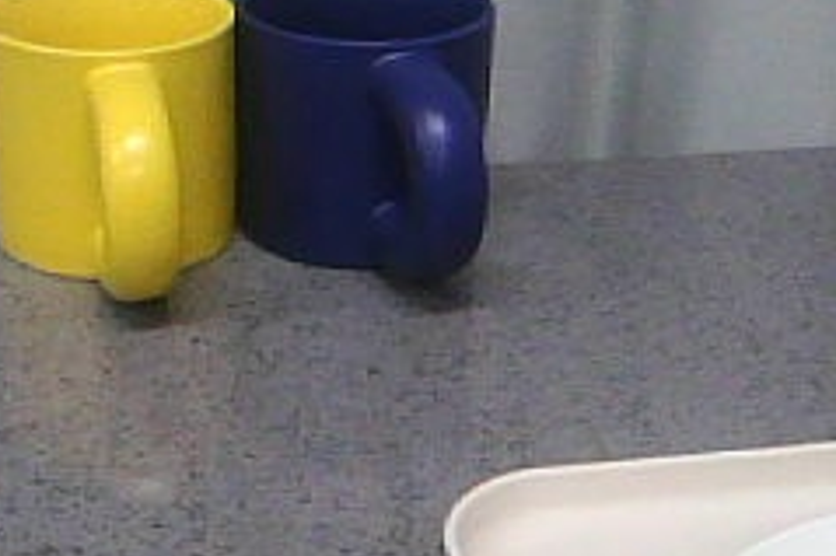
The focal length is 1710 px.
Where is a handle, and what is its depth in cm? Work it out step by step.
Location: (428, 229)
Edge pixels: (431, 54), (431, 281)
Size in the image = 281 - 54 = 227 px
True size ≈ 7.2 cm
Depth = focal length · true size / size in the image = 1710 · 7.2 / 227 = 54.2 cm
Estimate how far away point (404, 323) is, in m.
0.557
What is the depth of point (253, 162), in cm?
59.4
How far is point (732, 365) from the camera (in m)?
0.531
